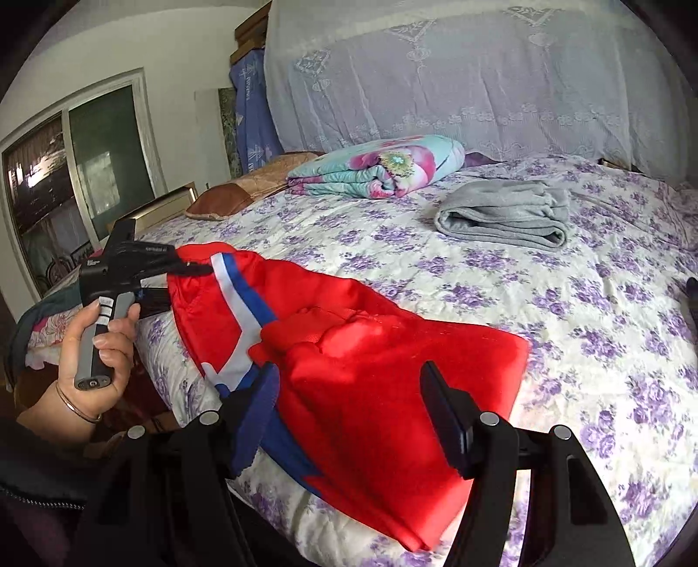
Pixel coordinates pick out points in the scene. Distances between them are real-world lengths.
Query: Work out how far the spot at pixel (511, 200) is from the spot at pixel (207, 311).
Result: ~0.458 metres
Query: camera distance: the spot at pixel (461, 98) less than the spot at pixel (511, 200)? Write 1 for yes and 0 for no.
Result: 0
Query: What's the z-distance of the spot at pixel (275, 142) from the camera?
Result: ~1.285 metres
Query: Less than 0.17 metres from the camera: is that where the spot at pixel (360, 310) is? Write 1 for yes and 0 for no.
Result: 0
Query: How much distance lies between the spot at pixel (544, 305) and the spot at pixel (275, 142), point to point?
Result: ~1.504 metres
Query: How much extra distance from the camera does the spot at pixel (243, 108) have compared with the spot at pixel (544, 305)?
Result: ~1.072 metres
